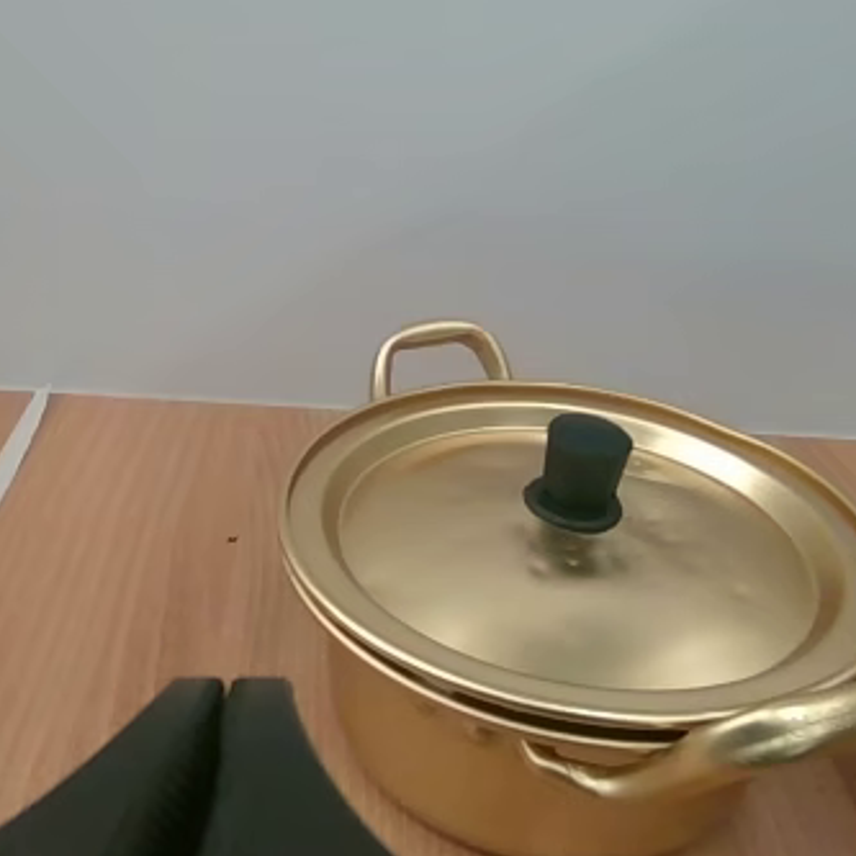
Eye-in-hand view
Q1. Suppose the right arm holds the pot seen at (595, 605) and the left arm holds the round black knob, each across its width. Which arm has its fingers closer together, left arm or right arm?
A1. left arm

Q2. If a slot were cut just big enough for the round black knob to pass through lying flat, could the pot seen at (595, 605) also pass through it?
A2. no

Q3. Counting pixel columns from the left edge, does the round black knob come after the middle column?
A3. yes

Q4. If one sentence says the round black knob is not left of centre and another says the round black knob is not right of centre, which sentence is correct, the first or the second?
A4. the first

